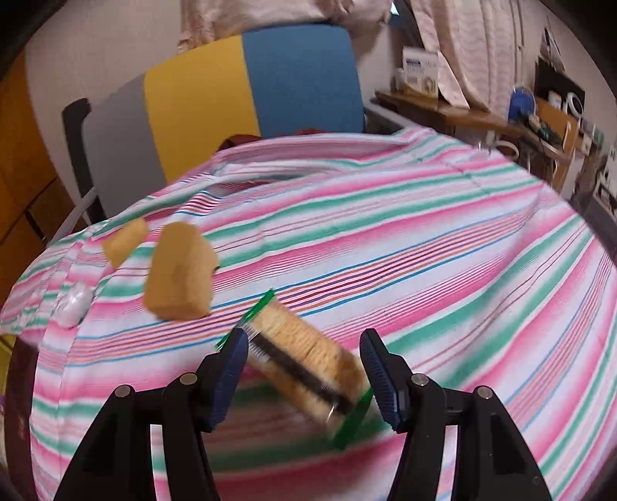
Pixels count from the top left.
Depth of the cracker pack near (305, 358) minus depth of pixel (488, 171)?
Approximately -0.161 m.
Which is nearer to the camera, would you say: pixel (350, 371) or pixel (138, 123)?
Pixel (350, 371), by the look of it.
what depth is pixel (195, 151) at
That's 0.683 m.
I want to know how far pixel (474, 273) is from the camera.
Estimated at 0.180 m.
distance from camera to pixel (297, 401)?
Somewhere near 0.122 m.
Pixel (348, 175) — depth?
0.305 m.
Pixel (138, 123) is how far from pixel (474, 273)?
Estimated: 1.004 m.
